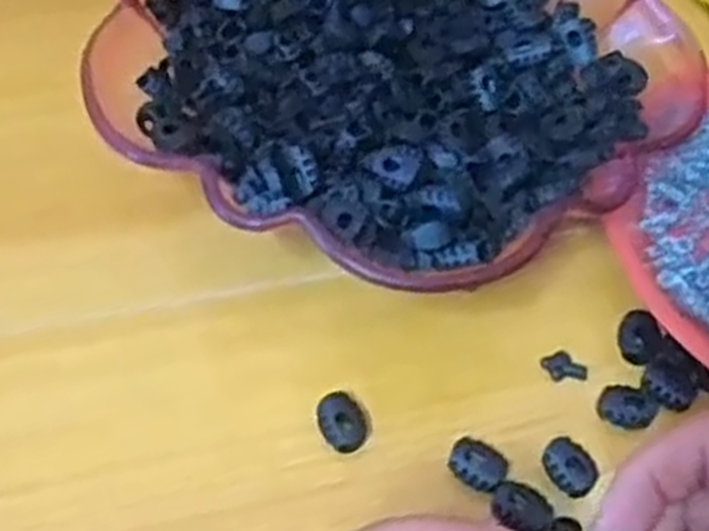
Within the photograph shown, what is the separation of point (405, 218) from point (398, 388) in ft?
0.233

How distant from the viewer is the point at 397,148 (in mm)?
420

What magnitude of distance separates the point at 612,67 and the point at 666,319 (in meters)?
0.121

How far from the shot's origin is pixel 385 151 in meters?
0.418

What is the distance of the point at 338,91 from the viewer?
44.6 centimetres

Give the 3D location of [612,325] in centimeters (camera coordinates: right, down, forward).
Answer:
(10.7, 2.5, 42.6)

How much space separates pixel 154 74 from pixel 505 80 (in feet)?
0.525

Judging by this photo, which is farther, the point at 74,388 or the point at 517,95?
the point at 517,95

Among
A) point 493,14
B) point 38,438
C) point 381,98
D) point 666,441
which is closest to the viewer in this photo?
point 666,441

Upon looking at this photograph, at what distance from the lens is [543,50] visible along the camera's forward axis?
18.74 inches

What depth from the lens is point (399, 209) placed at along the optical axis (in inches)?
15.45

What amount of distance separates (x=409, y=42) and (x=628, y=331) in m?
0.168

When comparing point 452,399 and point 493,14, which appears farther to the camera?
point 493,14

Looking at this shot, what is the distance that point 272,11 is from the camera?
1.537 feet

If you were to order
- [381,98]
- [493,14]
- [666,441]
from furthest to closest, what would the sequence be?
[493,14], [381,98], [666,441]

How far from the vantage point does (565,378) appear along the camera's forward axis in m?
0.416

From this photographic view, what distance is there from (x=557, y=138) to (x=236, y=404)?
0.581 ft

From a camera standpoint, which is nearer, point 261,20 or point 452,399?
point 452,399

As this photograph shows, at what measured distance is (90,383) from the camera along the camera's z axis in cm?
40.6

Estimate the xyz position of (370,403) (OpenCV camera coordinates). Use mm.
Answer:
(6, 54, 408)

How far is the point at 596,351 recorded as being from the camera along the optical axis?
42.2 cm

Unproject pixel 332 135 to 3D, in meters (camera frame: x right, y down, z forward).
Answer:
(-0.009, -0.053, 0.419)

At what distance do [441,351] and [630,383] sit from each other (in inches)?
3.01
